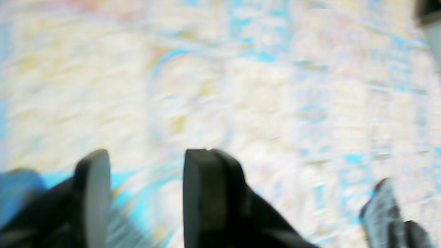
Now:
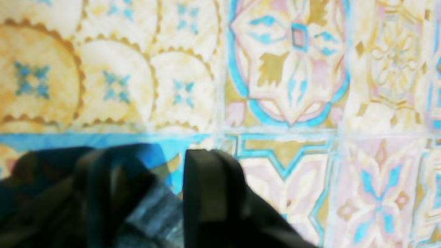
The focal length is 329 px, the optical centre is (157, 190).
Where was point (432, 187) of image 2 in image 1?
[310, 195]
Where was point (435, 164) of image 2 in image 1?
[308, 179]
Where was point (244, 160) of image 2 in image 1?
[167, 183]
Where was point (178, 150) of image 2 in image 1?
[123, 178]
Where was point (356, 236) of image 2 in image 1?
hidden
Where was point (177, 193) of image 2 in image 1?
[125, 204]
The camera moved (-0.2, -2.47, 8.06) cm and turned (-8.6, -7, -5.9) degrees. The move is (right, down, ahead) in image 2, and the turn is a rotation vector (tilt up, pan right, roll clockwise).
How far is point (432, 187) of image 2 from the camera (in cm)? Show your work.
In image 1: (310, 195)
Lens distortion: small
With the camera's turn undone = (310, 195) rotated by (8.6, 7, 5.9) degrees = (364, 163)
Disparity in x = 364 - 432 = -68 px
Pixels from centre = 364 - 157 = 207 px
Depth = (focal length * move right - pixels from centre * move ahead) / disparity = (329 * (-0.2) - 207 * 8.06) / (-68) = (-65.8 - 1668.42) / (-68) = -1734.22 / (-68) = 25.5 cm
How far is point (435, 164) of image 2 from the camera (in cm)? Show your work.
In image 1: (308, 179)
Lens distortion: small
With the camera's turn undone = (308, 179) rotated by (8.6, 7, 5.9) degrees = (365, 146)
Disparity in x = 365 - 435 = -70 px
Pixels from centre = 365 - 157 = 208 px
Depth = (focal length * move right - pixels from centre * move ahead) / disparity = (329 * (-0.2) - 208 * 8.06) / (-70) = (-65.8 - 1676.48) / (-70) = -1742.28 / (-70) = 24.9 cm
